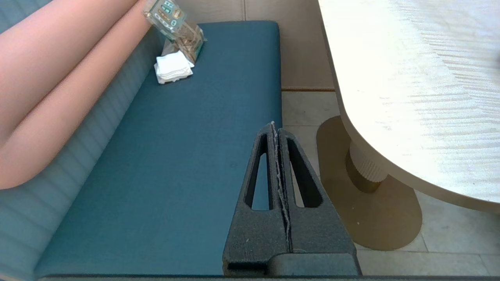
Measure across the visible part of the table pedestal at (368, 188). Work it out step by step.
Actual size ≈ 76.8 cm
Endpoints: (330, 118), (400, 247)
Size in pixels = √((400 - 330)² + (247 - 118)²) = 147 px
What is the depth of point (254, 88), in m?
0.984
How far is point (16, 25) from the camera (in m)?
0.559
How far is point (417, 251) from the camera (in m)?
1.021
